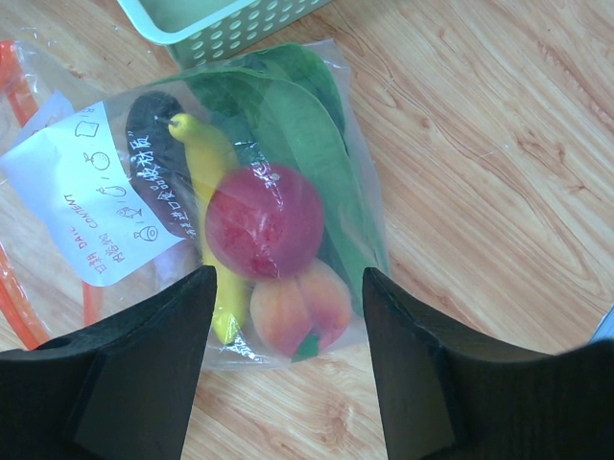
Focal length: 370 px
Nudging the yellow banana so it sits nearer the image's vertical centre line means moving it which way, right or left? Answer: right
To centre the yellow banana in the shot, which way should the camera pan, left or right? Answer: left
